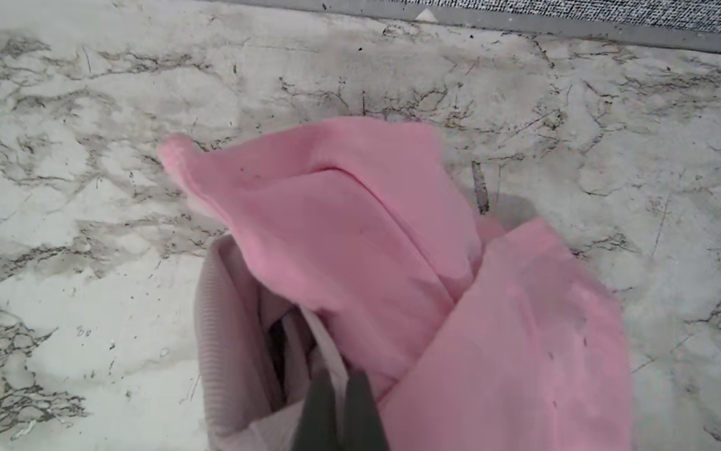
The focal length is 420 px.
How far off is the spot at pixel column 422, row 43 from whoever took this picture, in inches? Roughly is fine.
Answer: I'd estimate 15 in.
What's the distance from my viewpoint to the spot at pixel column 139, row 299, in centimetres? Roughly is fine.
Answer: That's 31 cm.
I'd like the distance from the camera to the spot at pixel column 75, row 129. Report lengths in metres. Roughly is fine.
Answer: 0.33 m from the camera.
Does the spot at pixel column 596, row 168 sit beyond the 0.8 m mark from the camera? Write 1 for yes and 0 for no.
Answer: 0
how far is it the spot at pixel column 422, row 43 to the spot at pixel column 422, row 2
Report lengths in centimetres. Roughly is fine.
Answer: ~6 cm
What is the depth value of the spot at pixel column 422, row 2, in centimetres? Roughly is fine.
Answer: I'd say 40 cm.
